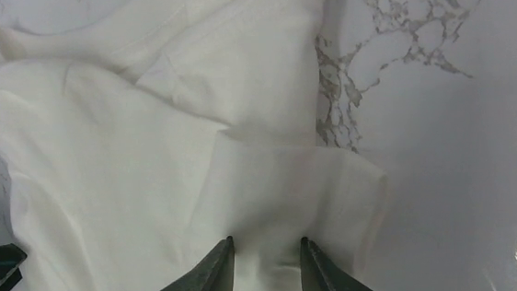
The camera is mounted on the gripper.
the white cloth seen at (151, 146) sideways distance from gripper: 5.7 centimeters left
